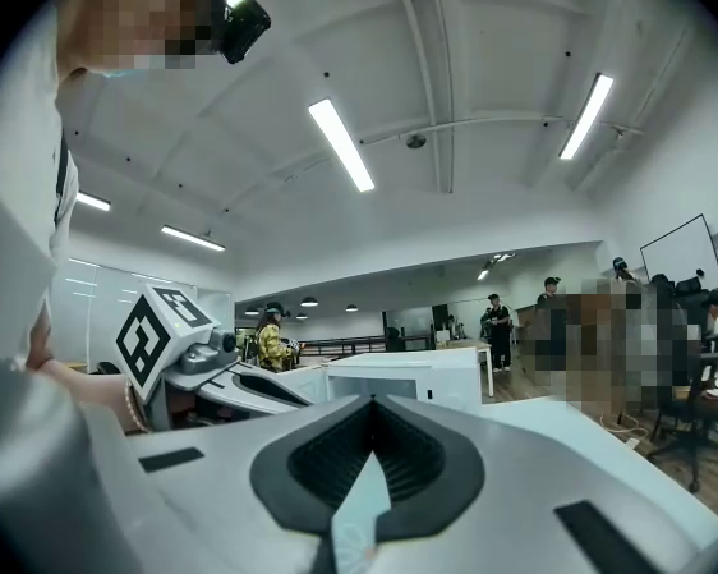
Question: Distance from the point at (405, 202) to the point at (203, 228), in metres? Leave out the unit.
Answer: 4.39

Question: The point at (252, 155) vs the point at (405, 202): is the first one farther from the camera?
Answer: Nope.

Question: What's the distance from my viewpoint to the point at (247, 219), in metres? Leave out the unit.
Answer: 3.79

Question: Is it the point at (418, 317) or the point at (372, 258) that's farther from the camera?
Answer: point at (418, 317)

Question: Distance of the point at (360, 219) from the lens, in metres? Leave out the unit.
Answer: 3.52

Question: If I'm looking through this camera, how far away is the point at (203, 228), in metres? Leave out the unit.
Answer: 3.71

